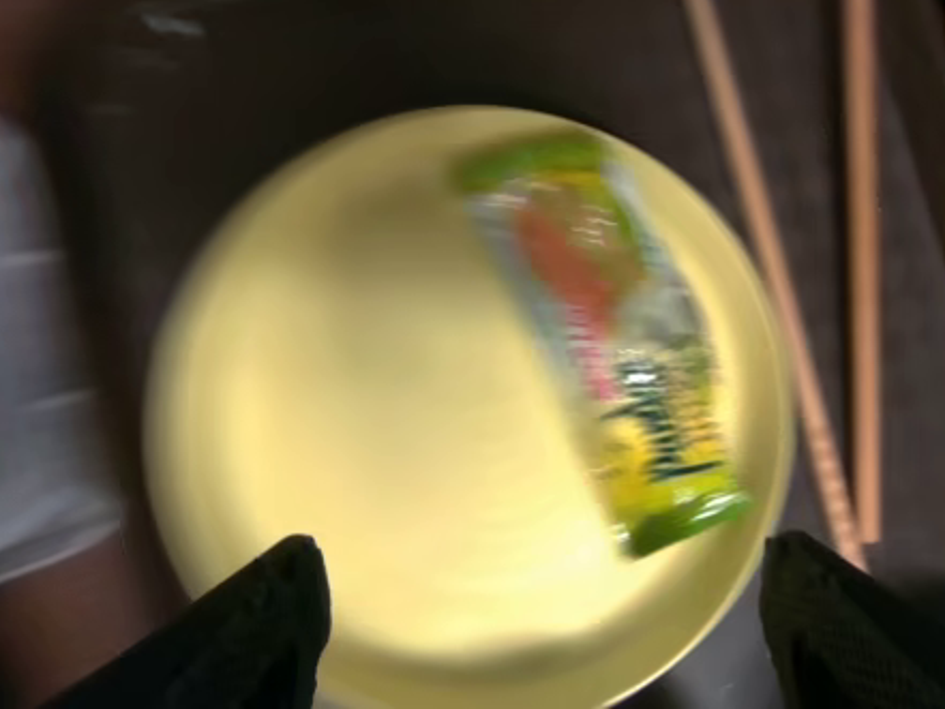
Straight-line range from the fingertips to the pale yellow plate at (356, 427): 5 inches.
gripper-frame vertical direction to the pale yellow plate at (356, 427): Down.
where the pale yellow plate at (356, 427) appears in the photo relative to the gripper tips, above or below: Above.
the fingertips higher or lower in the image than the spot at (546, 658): Higher.
